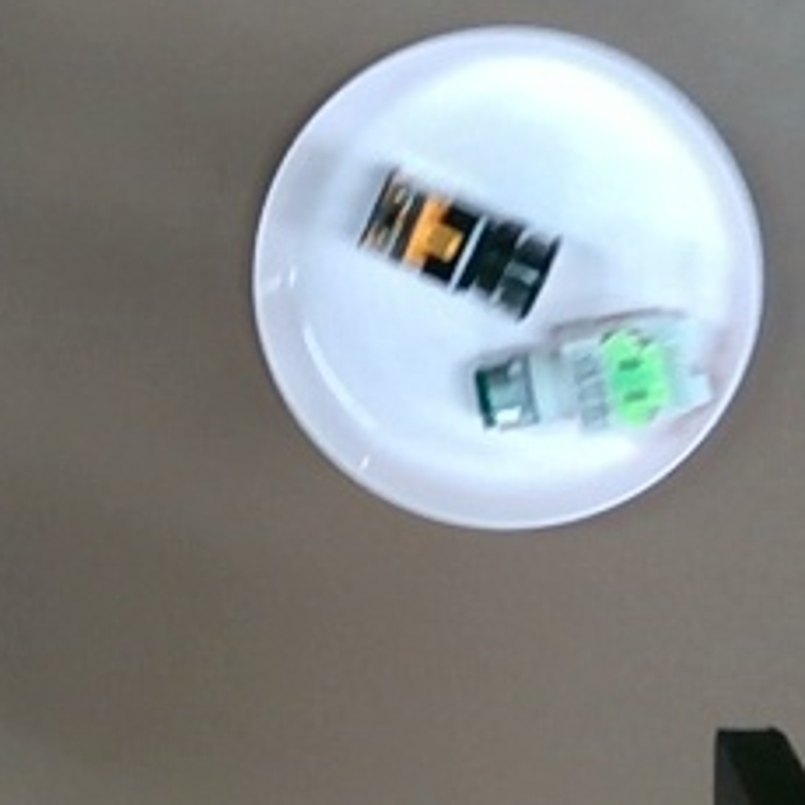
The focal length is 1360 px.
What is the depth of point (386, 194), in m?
0.498
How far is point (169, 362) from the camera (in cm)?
53.2
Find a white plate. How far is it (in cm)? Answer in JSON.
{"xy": [540, 127], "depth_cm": 49.2}
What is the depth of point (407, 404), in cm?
51.5
